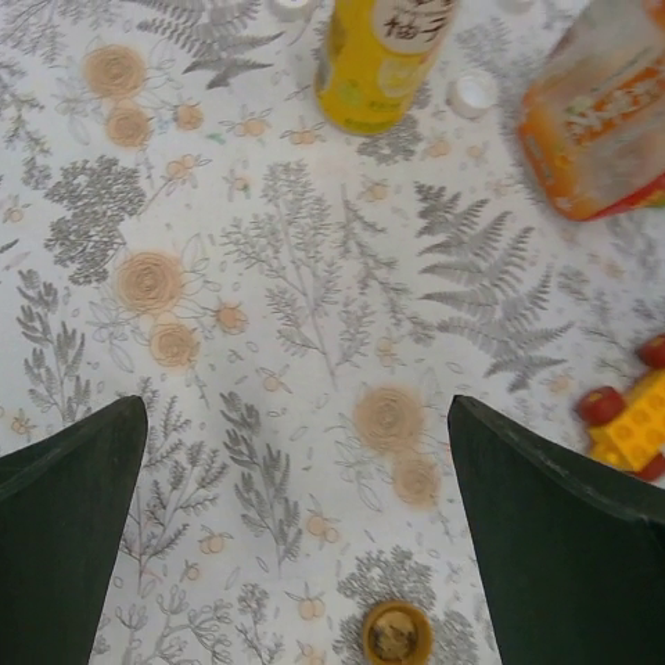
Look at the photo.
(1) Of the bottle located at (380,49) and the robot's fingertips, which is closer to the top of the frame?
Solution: The bottle located at (380,49)
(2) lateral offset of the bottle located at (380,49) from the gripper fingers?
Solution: Right: 4.3 cm
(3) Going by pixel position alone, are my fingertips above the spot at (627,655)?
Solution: Yes
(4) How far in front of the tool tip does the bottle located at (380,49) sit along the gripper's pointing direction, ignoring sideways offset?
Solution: 22.9 cm
